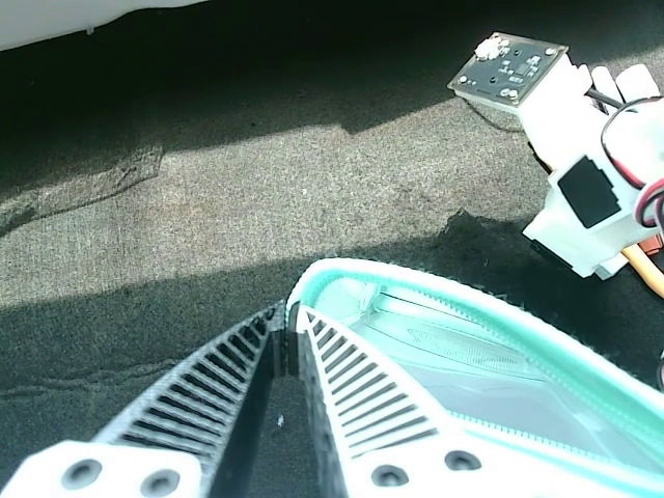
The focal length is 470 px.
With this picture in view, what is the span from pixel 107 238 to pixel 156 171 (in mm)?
48

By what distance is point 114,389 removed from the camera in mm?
259

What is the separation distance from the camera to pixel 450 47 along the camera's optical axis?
27.5 centimetres

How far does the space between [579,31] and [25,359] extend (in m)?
0.369

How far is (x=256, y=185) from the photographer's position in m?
0.276

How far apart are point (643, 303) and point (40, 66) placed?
377 millimetres

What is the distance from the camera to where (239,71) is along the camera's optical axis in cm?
27.8

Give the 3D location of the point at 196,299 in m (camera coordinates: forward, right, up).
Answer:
(0.270, -0.071, -0.033)

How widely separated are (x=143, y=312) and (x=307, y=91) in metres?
0.159

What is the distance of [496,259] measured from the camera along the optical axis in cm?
27.1

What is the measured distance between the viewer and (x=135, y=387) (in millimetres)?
263

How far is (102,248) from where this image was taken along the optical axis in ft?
0.905

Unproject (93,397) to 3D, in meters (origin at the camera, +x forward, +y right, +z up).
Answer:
(0.259, -0.124, -0.086)

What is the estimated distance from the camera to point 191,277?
0.895ft

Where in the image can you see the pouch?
(447,342)
